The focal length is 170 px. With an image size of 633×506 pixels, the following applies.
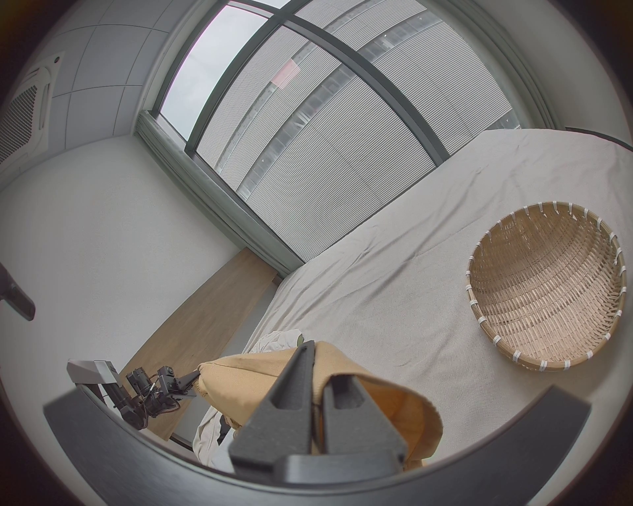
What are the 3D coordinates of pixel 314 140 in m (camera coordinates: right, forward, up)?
(-0.012, 1.061, 0.788)

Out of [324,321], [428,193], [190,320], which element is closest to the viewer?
[324,321]

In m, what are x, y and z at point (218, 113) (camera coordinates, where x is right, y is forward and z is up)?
(-0.827, 1.079, 1.189)

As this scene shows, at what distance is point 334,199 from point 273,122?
746mm

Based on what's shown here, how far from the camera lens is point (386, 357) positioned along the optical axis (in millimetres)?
315

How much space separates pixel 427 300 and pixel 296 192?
1182 millimetres

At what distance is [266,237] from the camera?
4.645 ft

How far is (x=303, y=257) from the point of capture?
1.559 m

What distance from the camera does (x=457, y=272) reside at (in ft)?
1.054

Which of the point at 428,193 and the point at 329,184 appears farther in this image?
the point at 329,184

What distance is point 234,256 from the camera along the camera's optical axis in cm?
137.8

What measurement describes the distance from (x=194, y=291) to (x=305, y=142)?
131.8cm

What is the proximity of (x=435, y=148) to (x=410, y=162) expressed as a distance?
0.195 m

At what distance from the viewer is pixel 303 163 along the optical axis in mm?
1165

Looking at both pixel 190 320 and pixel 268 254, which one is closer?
pixel 190 320

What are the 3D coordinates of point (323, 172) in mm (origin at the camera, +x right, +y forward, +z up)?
(54, 1161, 581)

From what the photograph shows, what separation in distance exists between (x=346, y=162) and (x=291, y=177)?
42.8cm

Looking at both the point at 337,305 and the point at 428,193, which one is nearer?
the point at 337,305

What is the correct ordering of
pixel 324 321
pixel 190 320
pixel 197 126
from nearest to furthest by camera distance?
pixel 324 321, pixel 190 320, pixel 197 126

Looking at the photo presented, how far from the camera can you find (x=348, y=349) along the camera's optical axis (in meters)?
0.412

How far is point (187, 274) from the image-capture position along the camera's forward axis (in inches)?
42.03

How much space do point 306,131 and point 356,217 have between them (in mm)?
724

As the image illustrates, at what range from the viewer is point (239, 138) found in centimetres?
116.8
